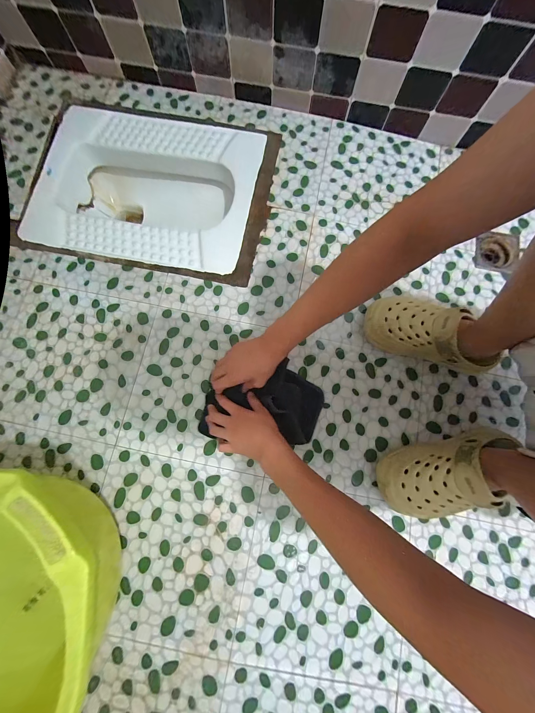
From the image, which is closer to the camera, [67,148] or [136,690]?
[136,690]

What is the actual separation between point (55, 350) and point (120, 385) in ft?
0.550

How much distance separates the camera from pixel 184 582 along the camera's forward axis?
44.8 centimetres

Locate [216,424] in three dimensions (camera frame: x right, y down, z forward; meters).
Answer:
(-0.094, 0.125, 0.452)

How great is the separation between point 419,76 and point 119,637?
51.10 inches

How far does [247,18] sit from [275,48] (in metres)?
0.076

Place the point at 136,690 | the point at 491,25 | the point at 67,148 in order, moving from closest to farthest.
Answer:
1. the point at 136,690
2. the point at 491,25
3. the point at 67,148

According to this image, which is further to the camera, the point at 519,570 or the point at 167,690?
the point at 519,570

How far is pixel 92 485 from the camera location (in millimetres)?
474

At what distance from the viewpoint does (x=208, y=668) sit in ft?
1.403

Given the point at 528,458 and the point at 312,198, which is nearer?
the point at 528,458

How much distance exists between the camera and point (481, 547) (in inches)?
18.91

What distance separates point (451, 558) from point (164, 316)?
76.3 cm

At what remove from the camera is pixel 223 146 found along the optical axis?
0.644 metres

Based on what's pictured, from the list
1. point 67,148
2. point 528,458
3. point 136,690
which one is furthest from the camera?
point 67,148

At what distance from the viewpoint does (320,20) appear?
0.509 meters

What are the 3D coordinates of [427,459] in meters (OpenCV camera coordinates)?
(0.293, 0.189, 0.448)

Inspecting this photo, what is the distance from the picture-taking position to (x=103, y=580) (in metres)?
0.419

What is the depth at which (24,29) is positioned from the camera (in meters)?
0.634

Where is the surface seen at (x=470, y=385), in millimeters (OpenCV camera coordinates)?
(450, 65, 544)

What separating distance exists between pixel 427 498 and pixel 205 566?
422mm

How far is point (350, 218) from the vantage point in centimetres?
61.5

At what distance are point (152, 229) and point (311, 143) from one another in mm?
482
